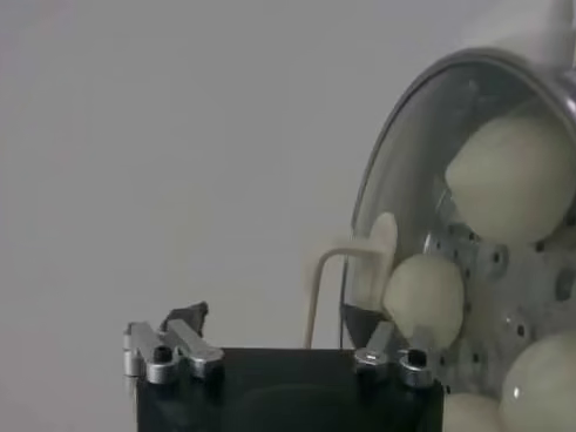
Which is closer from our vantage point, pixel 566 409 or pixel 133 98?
pixel 566 409

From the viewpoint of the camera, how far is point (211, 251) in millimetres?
515

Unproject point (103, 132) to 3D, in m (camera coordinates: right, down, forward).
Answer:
(-0.232, -0.106, 0.472)

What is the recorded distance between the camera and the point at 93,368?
1.727 feet

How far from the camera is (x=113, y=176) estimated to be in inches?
18.99

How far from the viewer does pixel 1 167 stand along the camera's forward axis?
465mm

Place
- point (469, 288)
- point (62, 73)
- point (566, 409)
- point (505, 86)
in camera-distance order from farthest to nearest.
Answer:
1. point (62, 73)
2. point (469, 288)
3. point (505, 86)
4. point (566, 409)

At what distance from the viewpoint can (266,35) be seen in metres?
0.474

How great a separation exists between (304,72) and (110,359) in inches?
18.52

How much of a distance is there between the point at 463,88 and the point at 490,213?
0.250ft

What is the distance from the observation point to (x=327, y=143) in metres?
0.506

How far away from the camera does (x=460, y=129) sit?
27.1 cm

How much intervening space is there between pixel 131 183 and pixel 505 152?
1.365 ft

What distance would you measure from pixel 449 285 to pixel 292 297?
28.9 centimetres

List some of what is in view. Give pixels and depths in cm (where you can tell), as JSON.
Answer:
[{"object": "handle", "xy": [352, 272]}, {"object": "baozi", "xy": [509, 164], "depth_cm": 22.6}, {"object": "cover", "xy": [404, 164], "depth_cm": 30.4}]

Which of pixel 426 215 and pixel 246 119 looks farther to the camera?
pixel 246 119

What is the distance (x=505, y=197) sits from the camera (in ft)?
0.757

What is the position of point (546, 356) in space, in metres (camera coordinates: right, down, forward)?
(0.113, 0.061, 0.175)
